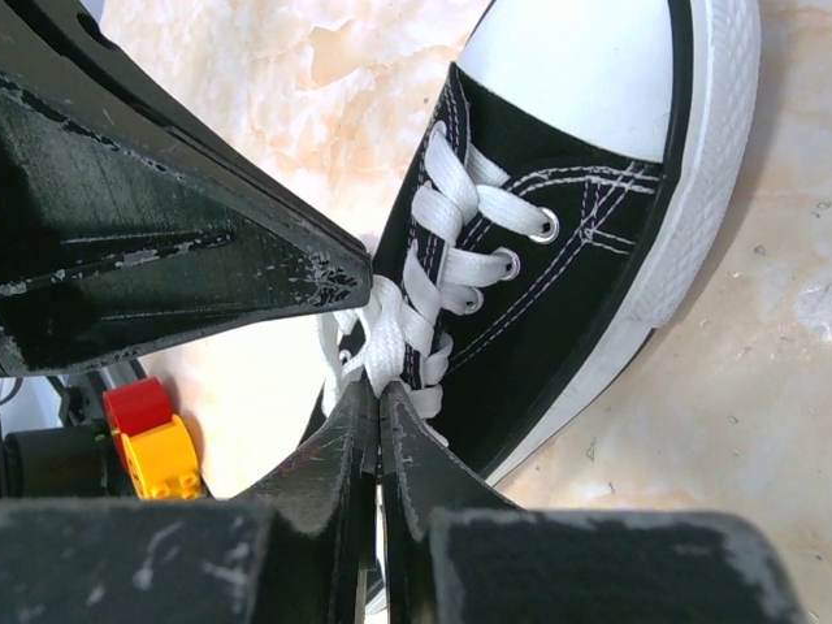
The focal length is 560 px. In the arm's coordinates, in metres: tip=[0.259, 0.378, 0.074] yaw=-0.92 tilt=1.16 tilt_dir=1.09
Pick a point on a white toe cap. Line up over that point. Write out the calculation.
White toe cap: pixel (570, 57)
Where the gripper would land: (455, 391)
Gap right in the image ≈ 0.049 m
Gap up in the image ≈ 0.081 m
Image right, in the arm's axes = (cos(yaw), sin(yaw)) = (cos(-0.92), sin(-0.92)) = (0.606, -0.796)
Image up, in the arm's axes = (-sin(yaw), cos(yaw)) = (0.796, 0.606)
Move = gap right × image right + gap up × image up = 0.049 × (0.606, -0.796) + 0.081 × (0.796, 0.606) = (0.094, 0.010) m
Target = tip + move = (0.259, 0.378) + (0.094, 0.010) = (0.353, 0.388) m
Distance to move = √(0.094² + 0.010²) = 0.095 m
Lined up to begin with (within 0.02 m)? 0.095 ≥ 0.02, so no
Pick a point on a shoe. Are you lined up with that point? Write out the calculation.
Shoe: pixel (551, 228)
Where the gripper would land: (455, 391)
Gap right in the image ≈ 0.038 m
Gap up in the image ≈ 0.043 m
Image right, in the arm's axes = (cos(yaw), sin(yaw)) = (cos(-0.92), sin(-0.92)) = (0.606, -0.796)
Image up, in the arm's axes = (-sin(yaw), cos(yaw)) = (0.796, 0.606)
Move = gap right × image right + gap up × image up = 0.038 × (0.606, -0.796) + 0.043 × (0.796, 0.606) = (0.057, -0.004) m
Target = tip + move = (0.259, 0.378) + (0.057, -0.004) = (0.316, 0.374) m
Distance to move = √(0.057² + (-0.004)²) = 0.057 m
Lined up (within 0.02 m)? 0.057 ≥ 0.02, so no
